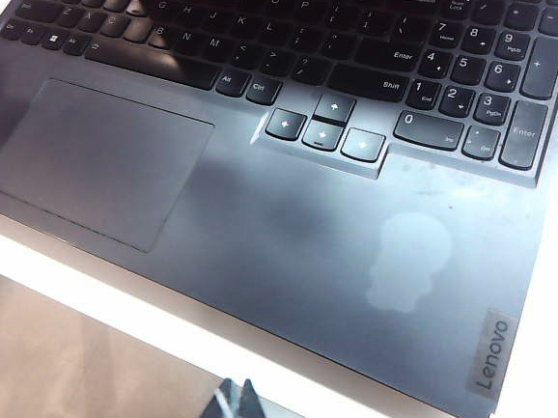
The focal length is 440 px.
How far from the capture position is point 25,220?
23.6 centimetres

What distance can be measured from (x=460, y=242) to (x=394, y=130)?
61 millimetres

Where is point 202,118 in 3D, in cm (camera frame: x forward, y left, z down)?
(23.8, 4.2, -4.9)

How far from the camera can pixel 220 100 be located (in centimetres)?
23.9

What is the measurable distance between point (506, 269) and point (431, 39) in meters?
0.122

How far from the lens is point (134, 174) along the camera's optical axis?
233mm

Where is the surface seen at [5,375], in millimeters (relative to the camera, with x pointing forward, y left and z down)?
(223, 140, 85)

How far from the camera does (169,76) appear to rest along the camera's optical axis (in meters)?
0.253

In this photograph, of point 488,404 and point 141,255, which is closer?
point 488,404

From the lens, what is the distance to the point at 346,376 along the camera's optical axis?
0.627 feet

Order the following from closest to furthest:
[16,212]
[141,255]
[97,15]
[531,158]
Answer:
1. [531,158]
2. [141,255]
3. [16,212]
4. [97,15]

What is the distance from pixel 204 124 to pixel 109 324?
0.115m

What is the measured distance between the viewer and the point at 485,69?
213 mm

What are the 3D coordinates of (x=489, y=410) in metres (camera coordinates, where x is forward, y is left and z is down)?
(0.161, -0.077, 0.074)

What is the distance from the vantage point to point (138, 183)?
9.07 inches

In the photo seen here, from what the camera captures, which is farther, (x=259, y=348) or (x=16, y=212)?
(x=16, y=212)

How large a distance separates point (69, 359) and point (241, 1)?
0.220 m

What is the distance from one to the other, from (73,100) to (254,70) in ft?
0.363

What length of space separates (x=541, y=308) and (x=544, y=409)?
40 mm

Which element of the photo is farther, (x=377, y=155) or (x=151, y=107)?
(x=151, y=107)

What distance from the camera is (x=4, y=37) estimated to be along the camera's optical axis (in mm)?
297

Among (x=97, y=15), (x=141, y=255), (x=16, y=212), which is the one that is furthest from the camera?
(x=97, y=15)

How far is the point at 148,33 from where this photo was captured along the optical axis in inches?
10.60
